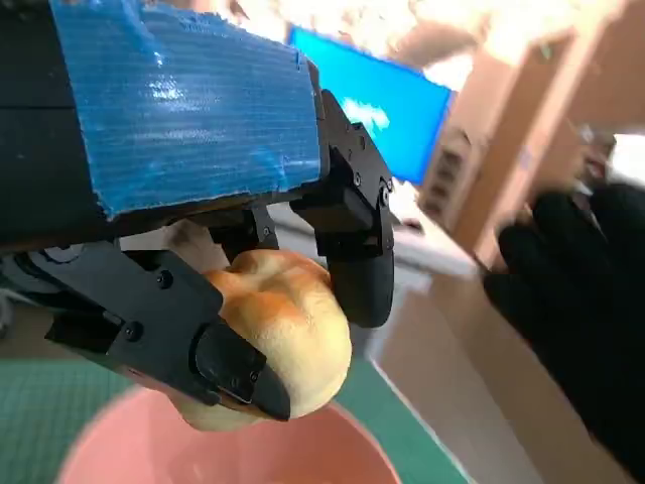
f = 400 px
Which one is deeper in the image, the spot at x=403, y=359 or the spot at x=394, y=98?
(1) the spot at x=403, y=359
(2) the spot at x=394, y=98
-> 1
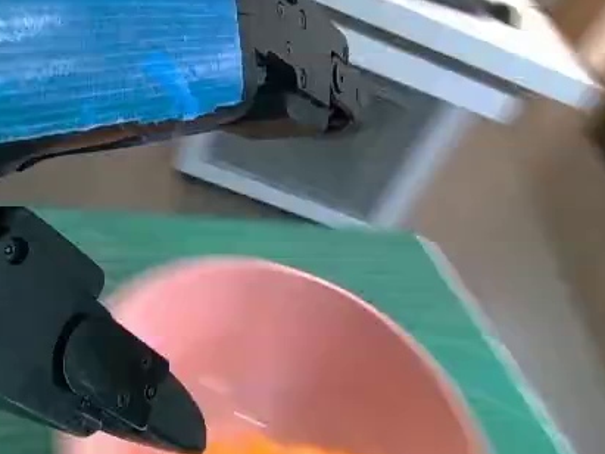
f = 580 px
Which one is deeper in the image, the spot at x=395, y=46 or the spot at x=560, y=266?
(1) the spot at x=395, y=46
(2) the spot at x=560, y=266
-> 2
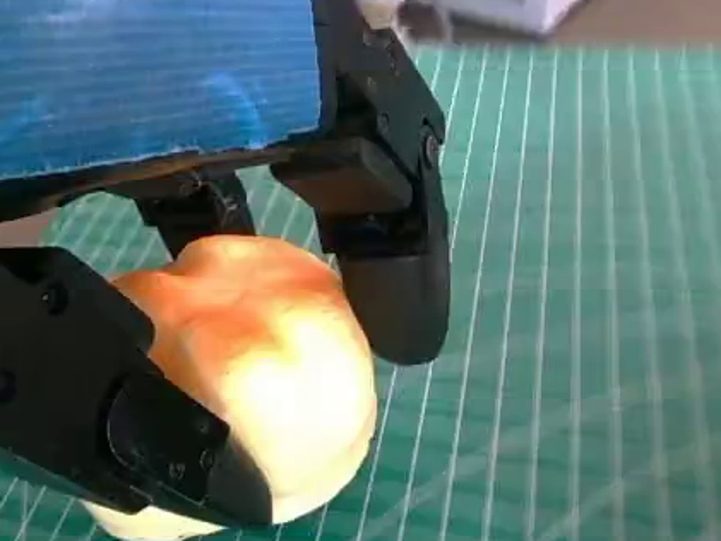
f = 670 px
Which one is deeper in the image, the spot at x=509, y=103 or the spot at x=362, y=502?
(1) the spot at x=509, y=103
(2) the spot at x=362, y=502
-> 1
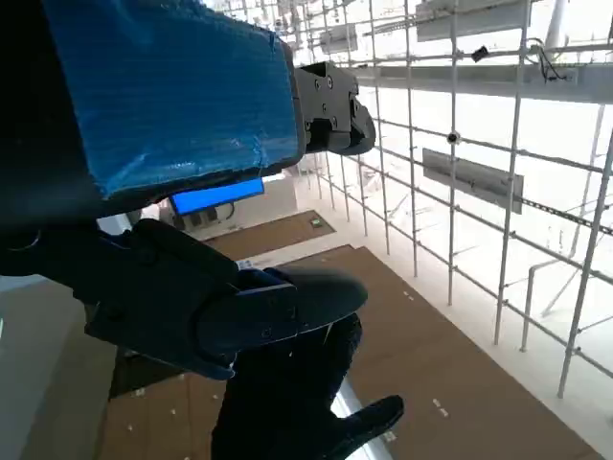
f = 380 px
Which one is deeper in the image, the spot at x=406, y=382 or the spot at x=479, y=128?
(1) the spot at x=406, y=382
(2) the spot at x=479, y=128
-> 2
